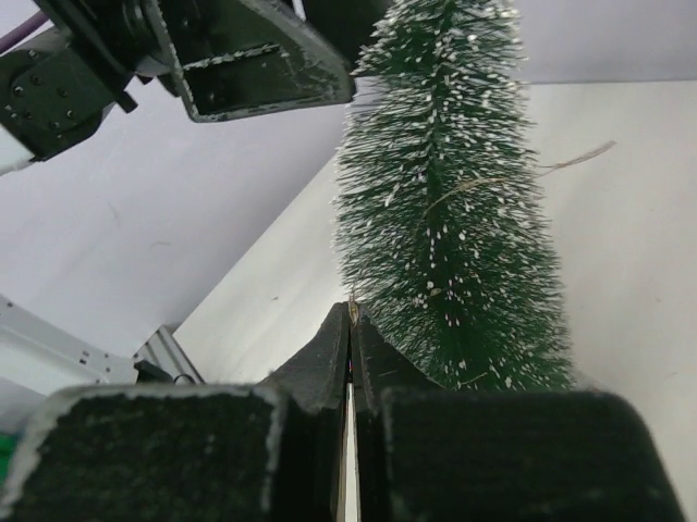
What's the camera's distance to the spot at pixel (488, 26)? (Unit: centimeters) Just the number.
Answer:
16.8
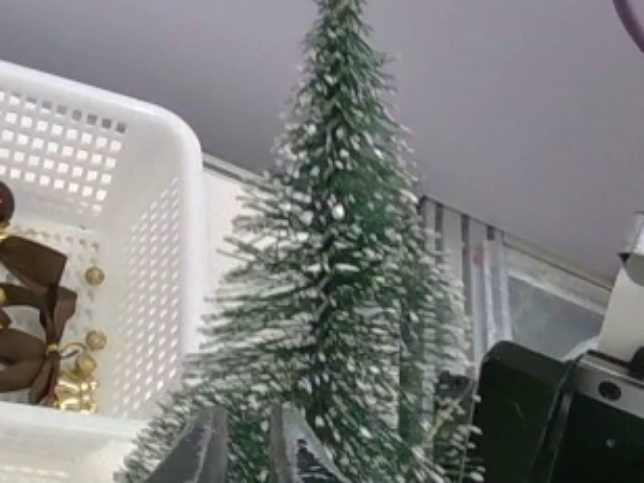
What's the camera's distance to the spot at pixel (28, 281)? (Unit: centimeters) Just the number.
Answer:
54.5
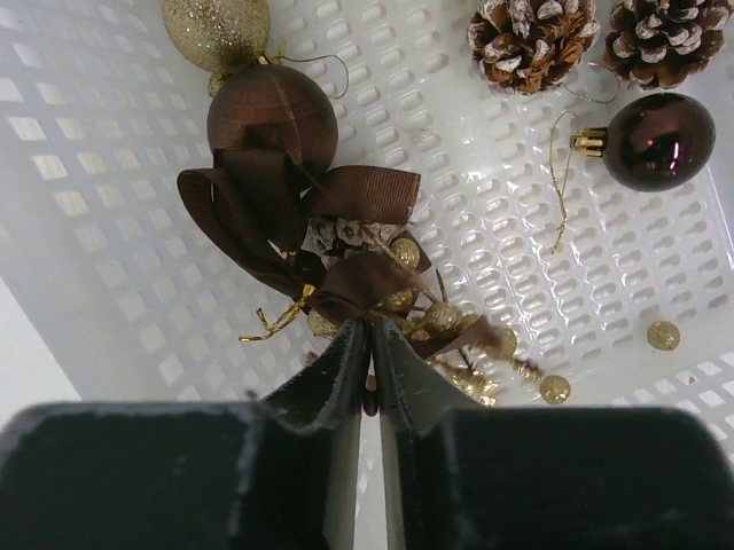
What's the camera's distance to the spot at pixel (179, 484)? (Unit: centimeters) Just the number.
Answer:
3.1
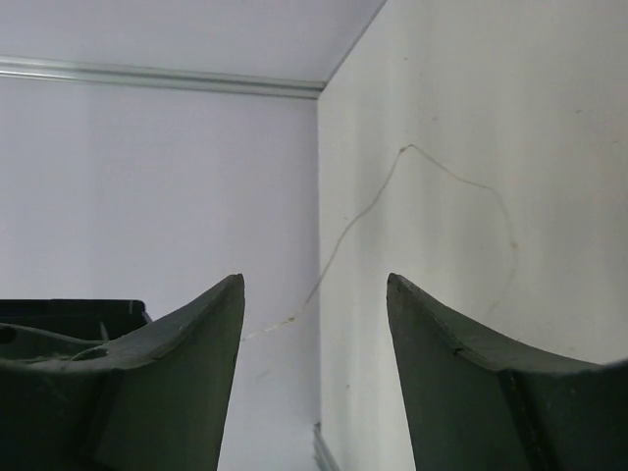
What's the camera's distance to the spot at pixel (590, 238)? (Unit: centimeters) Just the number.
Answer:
21.1
